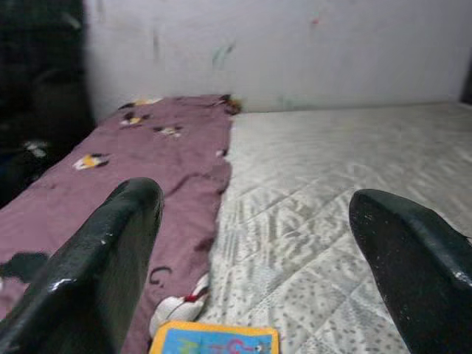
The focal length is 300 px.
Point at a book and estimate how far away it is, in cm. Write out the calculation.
Location: (214, 341)
Edges: (154, 337), (279, 337)
Span in the image = 279 - 154 = 125 px
Actual span ≈ 18.7 cm
Distance = focal length · actual span / span in the image = 300 · 18.7 / 125 = 44.9 cm
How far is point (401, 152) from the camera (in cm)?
98.1
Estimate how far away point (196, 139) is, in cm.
112.9
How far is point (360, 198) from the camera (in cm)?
9.5
